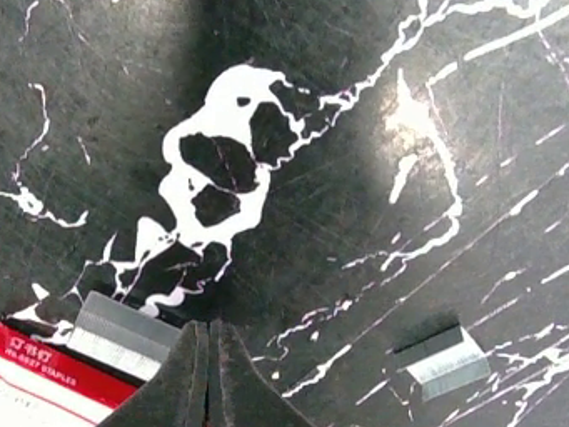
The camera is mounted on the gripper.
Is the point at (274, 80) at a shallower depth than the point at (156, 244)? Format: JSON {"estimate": true}
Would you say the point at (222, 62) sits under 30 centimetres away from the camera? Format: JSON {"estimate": true}
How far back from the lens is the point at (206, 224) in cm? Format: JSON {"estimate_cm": 13.9}
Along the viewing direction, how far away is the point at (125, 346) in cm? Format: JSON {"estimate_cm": 15.8}
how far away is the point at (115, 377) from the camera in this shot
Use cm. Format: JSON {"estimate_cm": 16.5}
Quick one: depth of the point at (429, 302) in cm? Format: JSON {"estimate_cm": 14.9}
